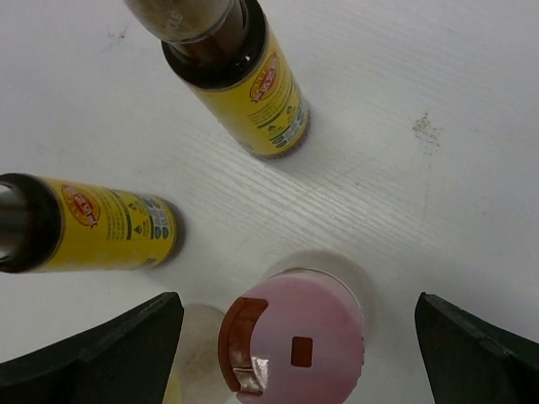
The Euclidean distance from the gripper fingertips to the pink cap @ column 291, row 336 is 0.025 m.
